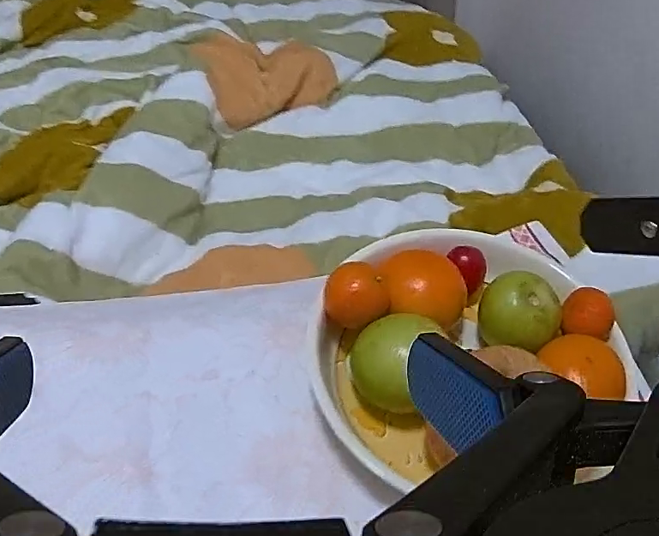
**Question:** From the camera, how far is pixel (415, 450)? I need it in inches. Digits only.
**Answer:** 13.2

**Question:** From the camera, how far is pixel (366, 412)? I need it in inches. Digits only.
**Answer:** 13.7

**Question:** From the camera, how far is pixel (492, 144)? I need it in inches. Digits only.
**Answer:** 34.3

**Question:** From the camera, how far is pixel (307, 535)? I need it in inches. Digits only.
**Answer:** 2.6

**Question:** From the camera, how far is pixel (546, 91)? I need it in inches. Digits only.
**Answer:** 43.9

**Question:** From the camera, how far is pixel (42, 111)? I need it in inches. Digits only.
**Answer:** 32.1

